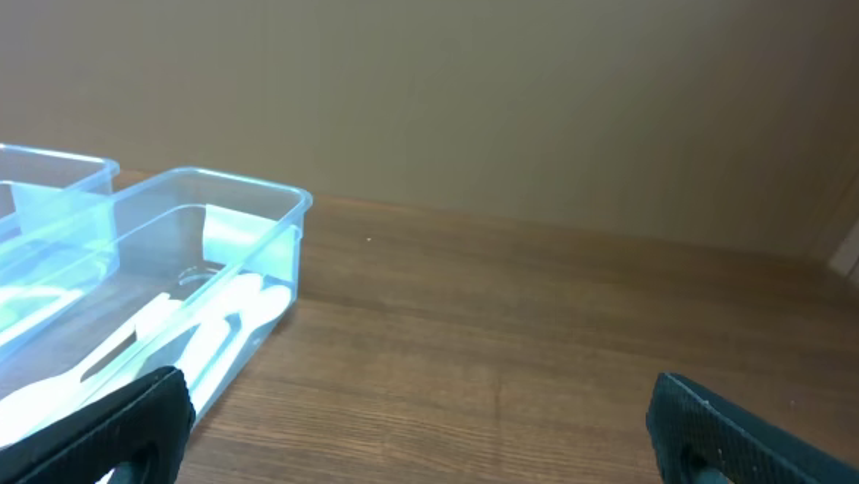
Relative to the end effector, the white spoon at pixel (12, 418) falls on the left.
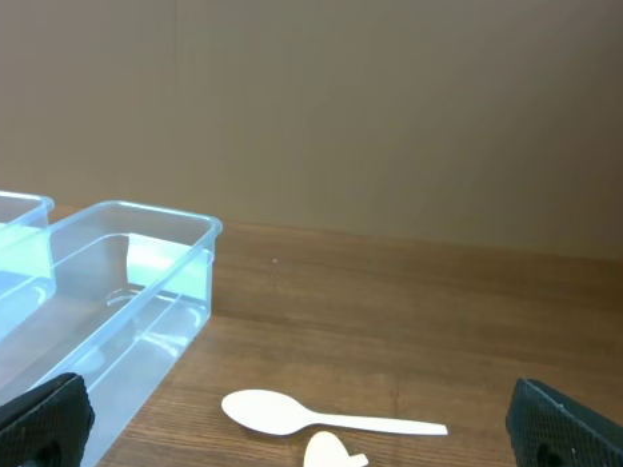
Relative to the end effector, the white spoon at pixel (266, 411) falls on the left.
